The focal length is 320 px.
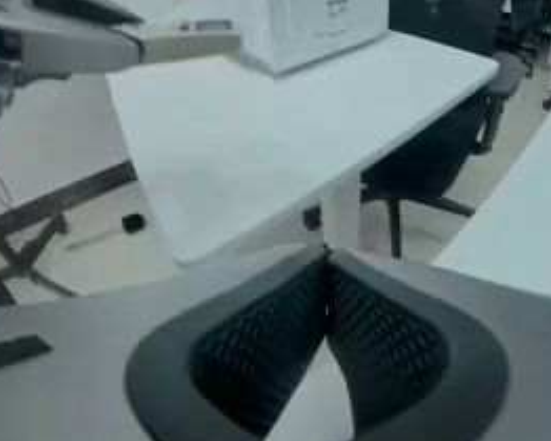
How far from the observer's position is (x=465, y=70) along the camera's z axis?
17.27 inches

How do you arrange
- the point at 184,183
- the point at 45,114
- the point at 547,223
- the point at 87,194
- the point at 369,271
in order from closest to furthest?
the point at 369,271 < the point at 547,223 < the point at 184,183 < the point at 45,114 < the point at 87,194

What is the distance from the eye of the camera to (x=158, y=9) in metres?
1.069

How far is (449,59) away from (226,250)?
1.656ft

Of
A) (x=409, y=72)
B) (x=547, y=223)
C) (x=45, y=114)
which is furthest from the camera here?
(x=45, y=114)

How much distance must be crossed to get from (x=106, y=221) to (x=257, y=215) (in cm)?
146.2

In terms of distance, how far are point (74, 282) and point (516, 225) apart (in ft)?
5.170

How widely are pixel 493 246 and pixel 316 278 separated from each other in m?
0.233

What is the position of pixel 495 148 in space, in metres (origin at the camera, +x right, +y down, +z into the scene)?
(1.095, -0.291, 1.341)

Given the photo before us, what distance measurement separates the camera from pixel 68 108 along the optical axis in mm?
1244

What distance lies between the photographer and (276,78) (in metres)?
0.504

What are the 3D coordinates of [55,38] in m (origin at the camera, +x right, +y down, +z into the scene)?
(-0.140, -0.096, 0.157)

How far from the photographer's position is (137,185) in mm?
1650

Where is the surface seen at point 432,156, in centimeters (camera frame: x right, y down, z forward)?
(37.7, -13.6, 70.4)

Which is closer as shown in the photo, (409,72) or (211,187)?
(211,187)

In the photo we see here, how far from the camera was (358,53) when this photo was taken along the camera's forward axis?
0.533 m

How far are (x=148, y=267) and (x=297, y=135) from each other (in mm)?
1171

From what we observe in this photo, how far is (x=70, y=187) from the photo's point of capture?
1.493m

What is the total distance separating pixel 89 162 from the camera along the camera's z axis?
1.465 m

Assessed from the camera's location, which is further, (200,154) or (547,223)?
(200,154)

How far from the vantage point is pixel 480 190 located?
1.217m

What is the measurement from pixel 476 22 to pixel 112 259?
1.653m

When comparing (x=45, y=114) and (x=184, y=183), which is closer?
(x=184, y=183)
